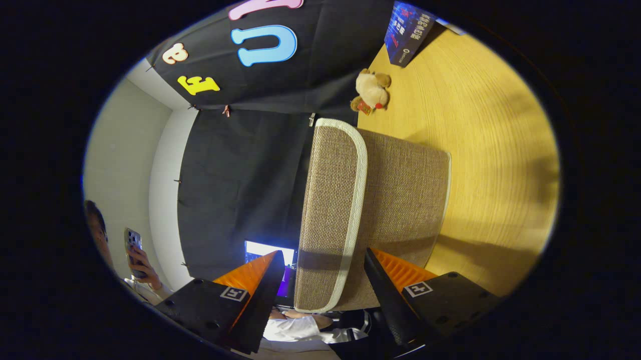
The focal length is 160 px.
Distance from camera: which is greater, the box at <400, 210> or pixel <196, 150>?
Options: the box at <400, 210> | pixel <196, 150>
pixel <196, 150>
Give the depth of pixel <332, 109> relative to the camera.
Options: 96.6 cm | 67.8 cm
96.6 cm
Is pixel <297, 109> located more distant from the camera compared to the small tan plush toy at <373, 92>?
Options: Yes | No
Yes
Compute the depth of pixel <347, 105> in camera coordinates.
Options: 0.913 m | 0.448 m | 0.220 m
0.913 m
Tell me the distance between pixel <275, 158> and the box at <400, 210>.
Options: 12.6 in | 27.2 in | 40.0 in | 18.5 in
40.0 in
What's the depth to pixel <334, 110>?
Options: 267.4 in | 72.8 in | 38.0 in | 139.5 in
38.0 in
